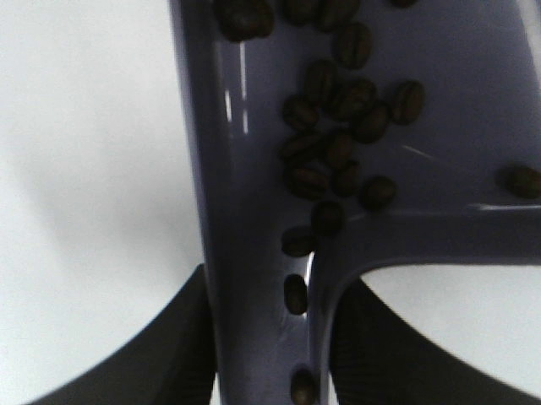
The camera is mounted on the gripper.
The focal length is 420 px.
Q: What's the distance to the spot at <179, 320> from the camera position?
A: Roughly 3.4 inches.
Q: Which one is deeper in the image, the spot at <46, 225> or the spot at <121, 353>?
A: The spot at <46, 225>.
Q: Camera distance of the spot at <108, 285>?
A: Roughly 5.1 inches.
Q: Range to the spot at <33, 226>?
A: Roughly 4.9 inches.
Q: Tell me the distance from the viewpoint to the spot at <156, 320>.
A: Roughly 3.4 inches.
Q: Depth to the spot at <183, 349>, please.
A: Roughly 3.0 inches.
